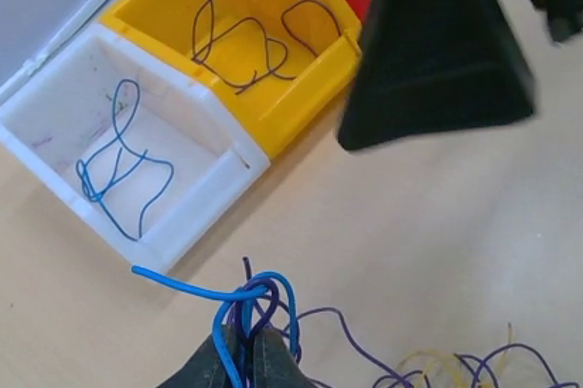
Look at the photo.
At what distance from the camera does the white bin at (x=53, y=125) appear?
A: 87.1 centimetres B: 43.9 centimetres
B
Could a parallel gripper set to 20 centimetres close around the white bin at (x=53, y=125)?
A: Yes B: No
A
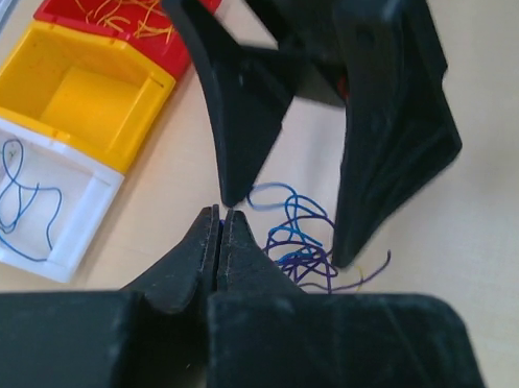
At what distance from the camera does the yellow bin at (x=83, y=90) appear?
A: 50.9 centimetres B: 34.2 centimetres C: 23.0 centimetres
A
